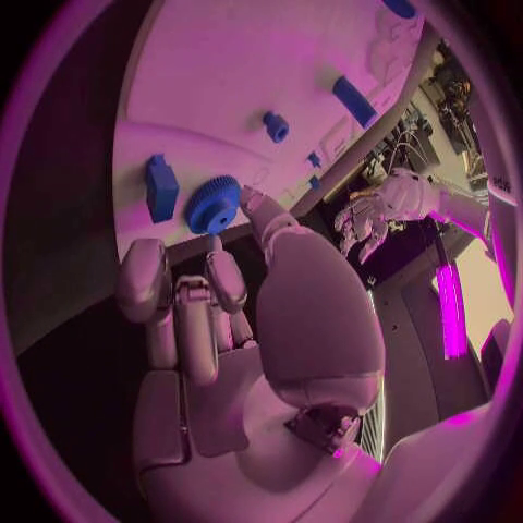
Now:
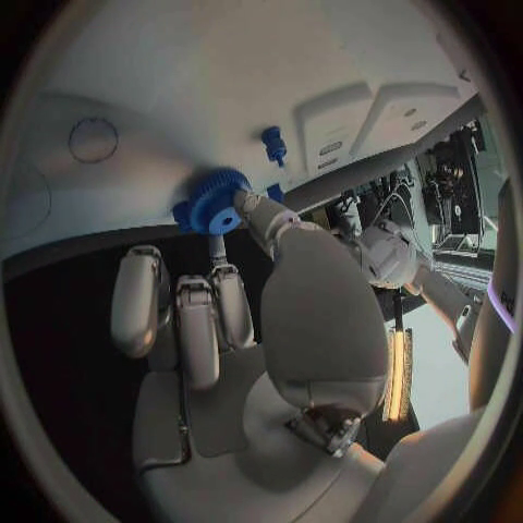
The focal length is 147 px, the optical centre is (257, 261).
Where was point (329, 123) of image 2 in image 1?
[335, 139]
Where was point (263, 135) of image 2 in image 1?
[308, 157]
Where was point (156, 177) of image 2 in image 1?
[269, 188]
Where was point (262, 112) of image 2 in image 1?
[308, 150]
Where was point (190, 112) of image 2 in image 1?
[288, 160]
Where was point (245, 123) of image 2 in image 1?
[303, 156]
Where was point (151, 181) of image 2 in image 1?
[267, 191]
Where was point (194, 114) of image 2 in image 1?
[288, 160]
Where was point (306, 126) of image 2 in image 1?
[325, 146]
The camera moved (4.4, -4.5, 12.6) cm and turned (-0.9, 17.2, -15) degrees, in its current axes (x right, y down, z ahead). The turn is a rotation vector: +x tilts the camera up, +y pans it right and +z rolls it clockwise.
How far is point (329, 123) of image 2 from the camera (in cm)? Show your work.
In image 1: (335, 139)
Lens distortion: too large to triangulate
Depth by eye: about 8.0 cm
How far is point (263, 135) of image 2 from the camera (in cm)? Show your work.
In image 1: (308, 157)
Lens distortion: too large to triangulate
Depth by eye: about 8.8 cm
